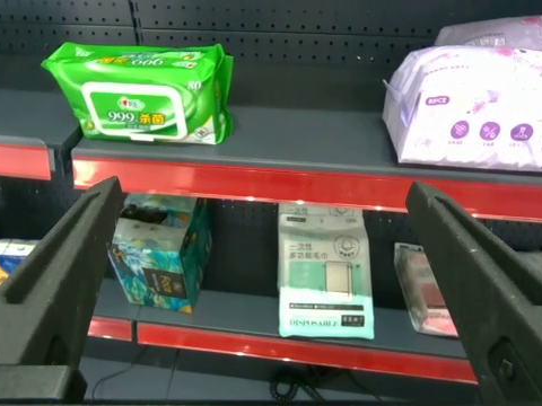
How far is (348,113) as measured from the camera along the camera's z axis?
525mm

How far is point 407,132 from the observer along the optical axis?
40.8cm

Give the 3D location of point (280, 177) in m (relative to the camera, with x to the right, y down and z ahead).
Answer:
(0.010, -0.029, 0.424)

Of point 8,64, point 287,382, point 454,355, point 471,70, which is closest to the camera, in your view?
point 471,70

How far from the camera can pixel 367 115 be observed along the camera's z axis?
1.722 ft

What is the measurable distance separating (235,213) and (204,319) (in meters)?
0.245

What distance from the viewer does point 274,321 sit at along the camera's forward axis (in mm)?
706

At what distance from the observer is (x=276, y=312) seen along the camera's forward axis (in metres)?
0.724

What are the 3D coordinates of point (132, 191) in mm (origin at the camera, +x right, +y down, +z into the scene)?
(-166, -14, 431)

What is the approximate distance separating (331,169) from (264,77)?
0.260 metres

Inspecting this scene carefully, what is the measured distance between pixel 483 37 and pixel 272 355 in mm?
591

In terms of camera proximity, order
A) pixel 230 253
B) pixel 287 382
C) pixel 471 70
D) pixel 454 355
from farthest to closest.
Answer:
pixel 287 382
pixel 230 253
pixel 454 355
pixel 471 70

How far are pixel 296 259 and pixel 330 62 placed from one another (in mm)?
355

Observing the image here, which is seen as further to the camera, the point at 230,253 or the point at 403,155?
the point at 230,253

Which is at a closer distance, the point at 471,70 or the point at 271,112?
the point at 471,70

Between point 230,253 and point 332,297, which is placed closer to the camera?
point 332,297

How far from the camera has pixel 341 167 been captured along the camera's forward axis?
42.3 centimetres

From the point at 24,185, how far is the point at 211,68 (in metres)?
0.610

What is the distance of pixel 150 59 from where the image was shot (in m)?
0.401

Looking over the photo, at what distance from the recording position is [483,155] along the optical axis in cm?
41.6

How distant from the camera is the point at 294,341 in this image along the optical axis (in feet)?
2.230

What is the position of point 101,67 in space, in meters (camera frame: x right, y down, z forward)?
(-0.181, -0.145, 0.381)

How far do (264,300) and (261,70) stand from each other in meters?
0.436
